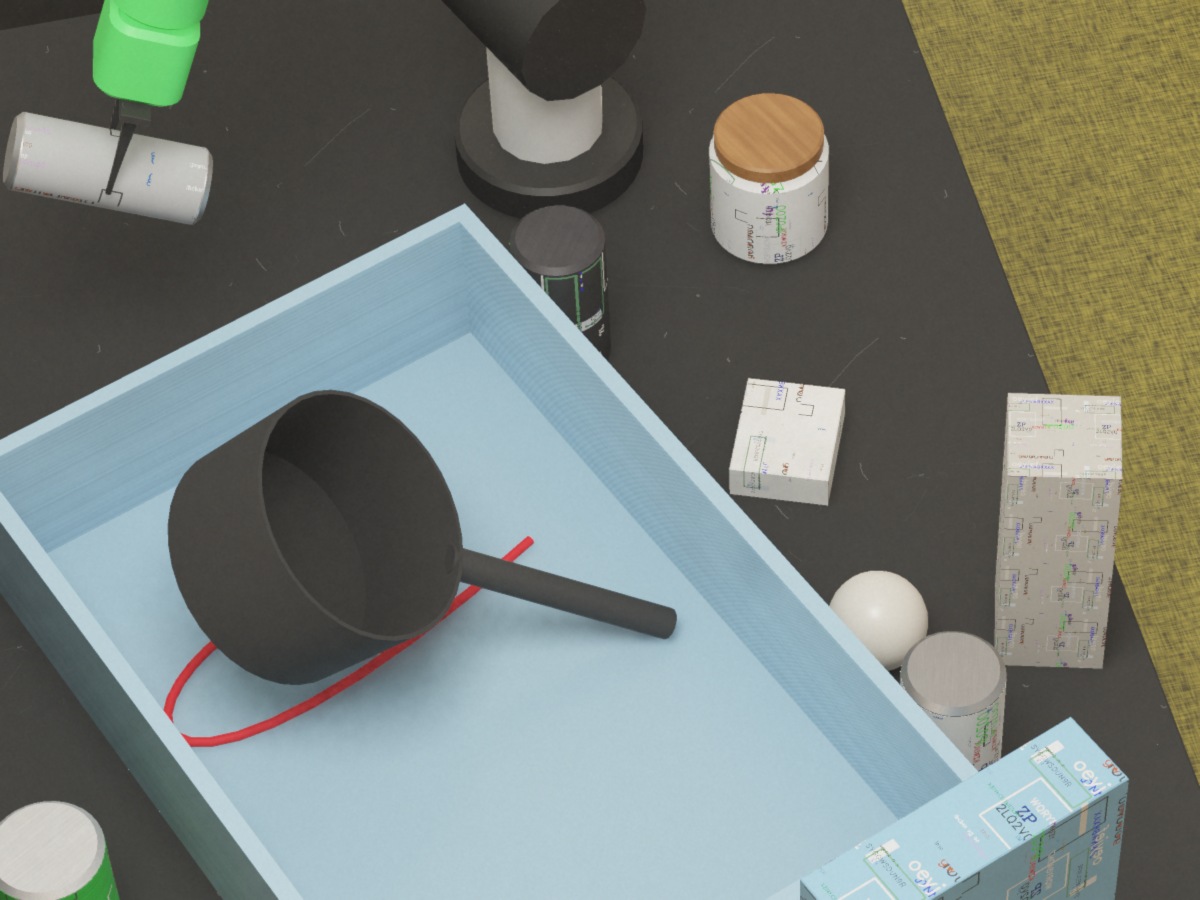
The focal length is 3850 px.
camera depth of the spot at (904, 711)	2.40 m
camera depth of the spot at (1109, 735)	2.53 m
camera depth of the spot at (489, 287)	2.69 m
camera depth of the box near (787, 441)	2.66 m
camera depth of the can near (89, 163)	2.57 m
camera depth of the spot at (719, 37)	2.95 m
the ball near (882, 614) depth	2.52 m
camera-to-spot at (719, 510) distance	2.50 m
